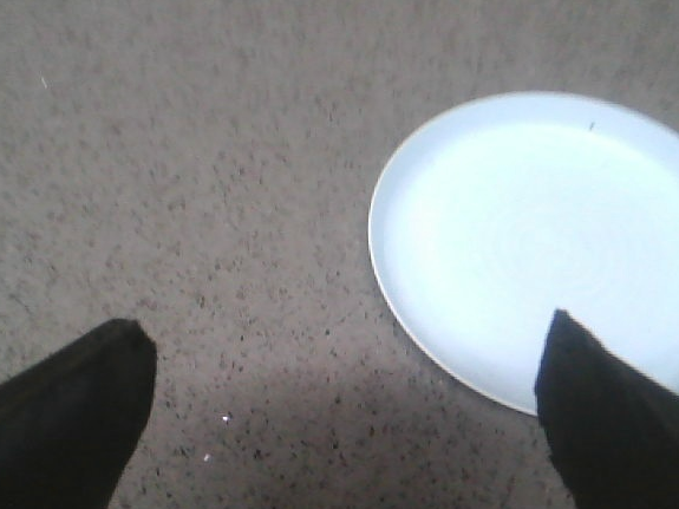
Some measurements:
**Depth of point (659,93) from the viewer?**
0.342m

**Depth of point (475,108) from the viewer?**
0.321m

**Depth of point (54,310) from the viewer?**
0.293m

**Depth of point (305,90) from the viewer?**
0.361m

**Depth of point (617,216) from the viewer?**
0.301m

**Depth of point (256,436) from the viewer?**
0.258m

